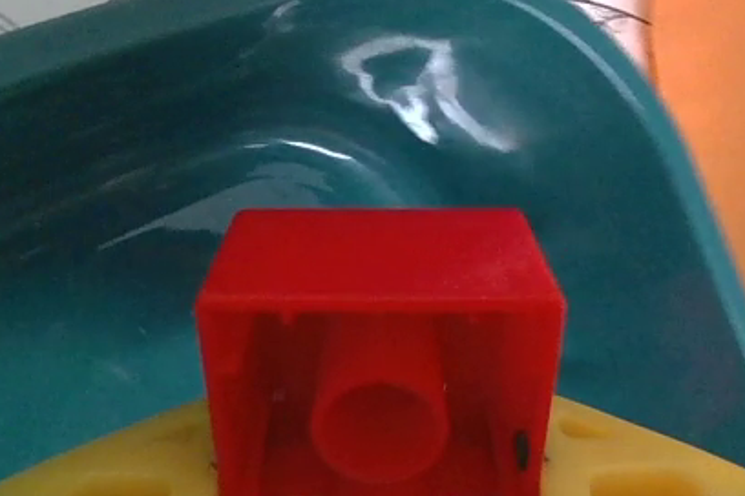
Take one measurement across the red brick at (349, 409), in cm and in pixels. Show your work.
Real span ≈ 3.1 cm
Edge pixels: (209, 409), (550, 409)
Span in the image = 550 - 209 = 341 px
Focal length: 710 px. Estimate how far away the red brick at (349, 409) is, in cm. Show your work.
Distance from the camera = focal length · real span / span in the image = 710 · 3.1 / 341 = 6.5 cm
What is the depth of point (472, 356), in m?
0.069
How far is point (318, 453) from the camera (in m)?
0.072
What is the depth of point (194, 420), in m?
0.083
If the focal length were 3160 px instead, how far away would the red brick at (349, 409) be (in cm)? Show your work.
Distance from the camera = focal length · real span / span in the image = 3160 · 3.1 / 341 = 28.7 cm
